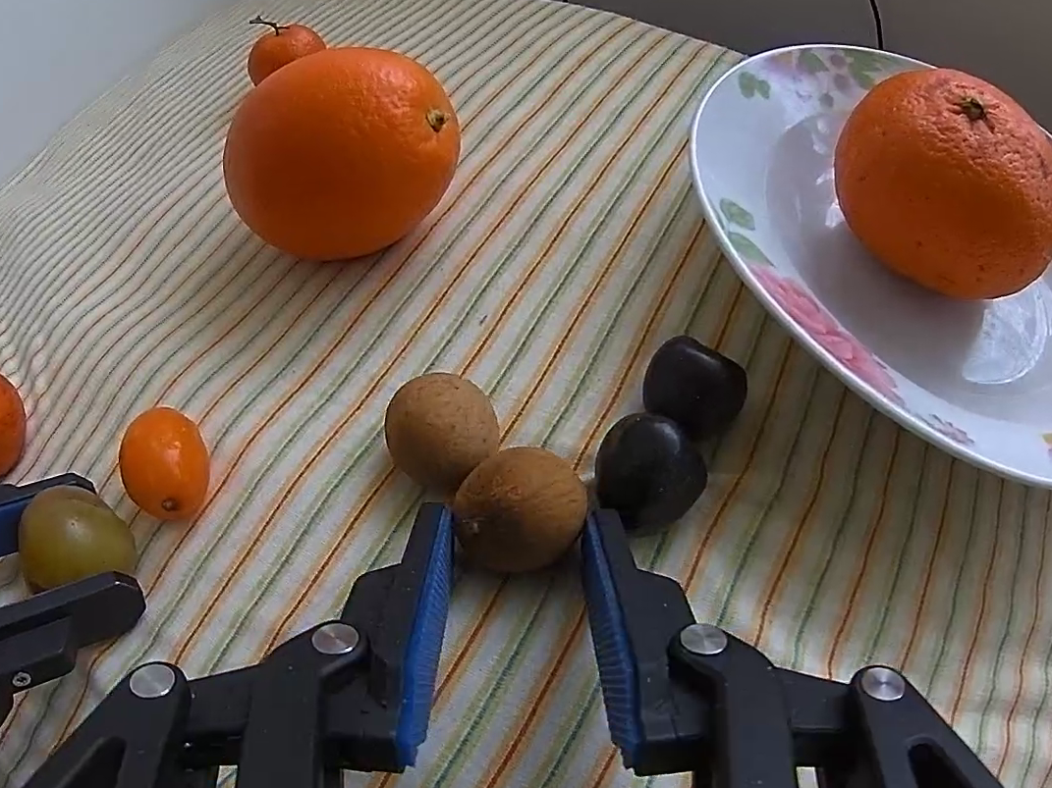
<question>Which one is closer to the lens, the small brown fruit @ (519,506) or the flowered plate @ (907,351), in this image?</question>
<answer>The small brown fruit is closest.</answer>
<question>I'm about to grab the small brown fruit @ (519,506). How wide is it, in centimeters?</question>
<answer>About 2.6 centimeters across.</answer>
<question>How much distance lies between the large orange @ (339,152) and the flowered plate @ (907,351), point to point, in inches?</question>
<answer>Somewhere around 6.3 inches.</answer>
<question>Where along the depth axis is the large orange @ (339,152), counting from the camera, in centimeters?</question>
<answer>Roughly 14.5 centimeters.</answer>
